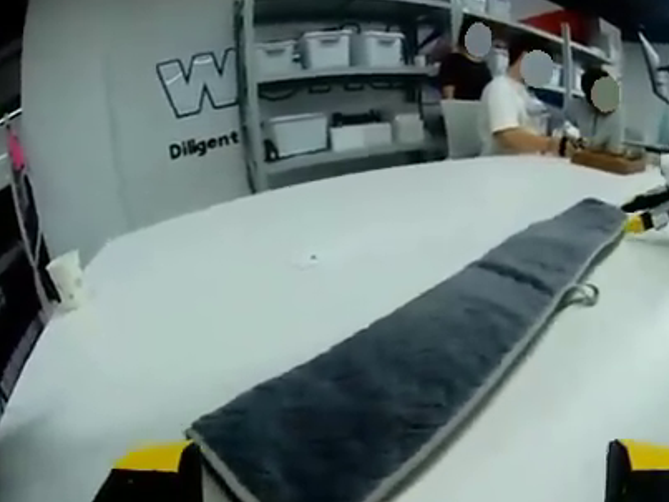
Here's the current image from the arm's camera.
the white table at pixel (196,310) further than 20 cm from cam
Yep.
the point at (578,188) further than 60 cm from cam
Yep.
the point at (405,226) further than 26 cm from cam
Yep.
